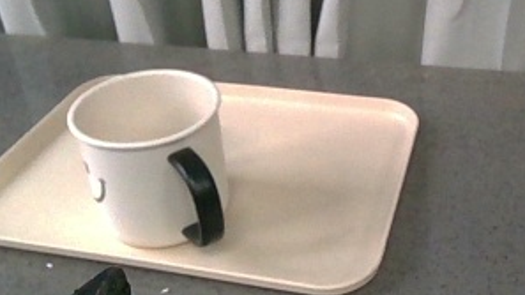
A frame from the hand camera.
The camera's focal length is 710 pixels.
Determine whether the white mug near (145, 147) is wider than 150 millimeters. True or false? False
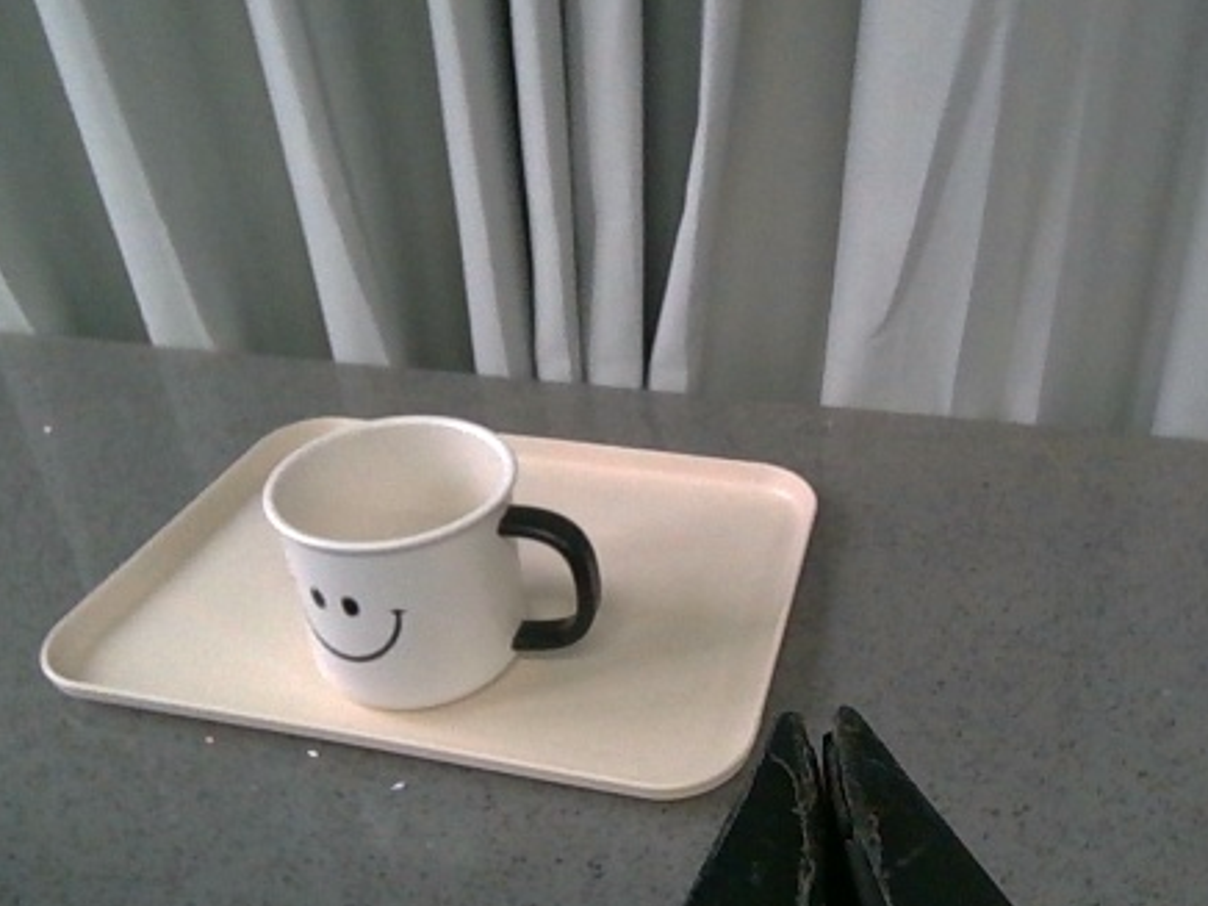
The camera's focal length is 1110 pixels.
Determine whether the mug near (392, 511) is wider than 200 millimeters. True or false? False
